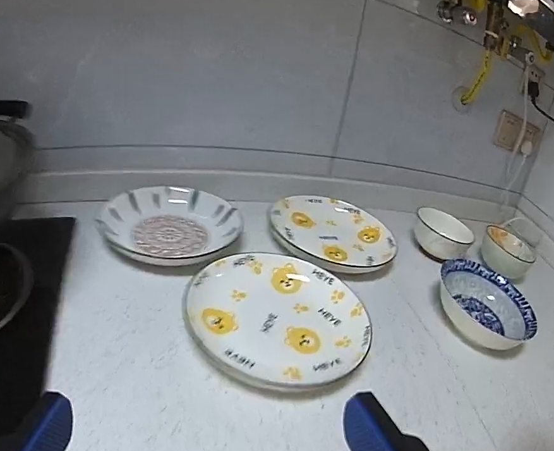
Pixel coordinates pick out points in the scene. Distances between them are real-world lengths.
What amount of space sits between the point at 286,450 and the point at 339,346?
0.436 ft

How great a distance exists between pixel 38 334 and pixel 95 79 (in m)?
0.373

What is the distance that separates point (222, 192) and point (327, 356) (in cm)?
35.7

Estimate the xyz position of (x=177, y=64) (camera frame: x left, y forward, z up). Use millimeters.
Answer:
(135, 525, 241)

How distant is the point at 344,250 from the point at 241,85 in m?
0.291

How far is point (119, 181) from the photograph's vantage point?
22.45 inches

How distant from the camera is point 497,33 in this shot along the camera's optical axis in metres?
0.571

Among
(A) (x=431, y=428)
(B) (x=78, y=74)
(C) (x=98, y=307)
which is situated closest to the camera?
(A) (x=431, y=428)

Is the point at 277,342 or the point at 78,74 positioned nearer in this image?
the point at 277,342

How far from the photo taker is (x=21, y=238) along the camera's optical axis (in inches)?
16.79

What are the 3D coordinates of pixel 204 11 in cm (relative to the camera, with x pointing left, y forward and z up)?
(9.0, 49.4, 31.2)

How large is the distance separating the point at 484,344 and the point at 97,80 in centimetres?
63.2

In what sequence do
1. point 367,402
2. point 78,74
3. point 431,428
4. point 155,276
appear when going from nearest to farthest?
point 367,402 < point 431,428 < point 155,276 < point 78,74

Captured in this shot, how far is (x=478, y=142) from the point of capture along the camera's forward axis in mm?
771

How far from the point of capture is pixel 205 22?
503mm

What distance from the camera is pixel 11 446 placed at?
0.063 metres

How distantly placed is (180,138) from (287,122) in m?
0.174

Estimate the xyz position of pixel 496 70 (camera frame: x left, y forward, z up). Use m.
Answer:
(-0.473, 0.682, 0.339)

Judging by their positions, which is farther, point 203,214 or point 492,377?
point 203,214

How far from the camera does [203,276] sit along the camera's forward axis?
409mm

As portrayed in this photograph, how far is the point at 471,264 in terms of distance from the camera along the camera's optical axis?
547 mm

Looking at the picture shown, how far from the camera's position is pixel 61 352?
1.001 ft

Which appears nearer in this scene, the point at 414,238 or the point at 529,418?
the point at 529,418
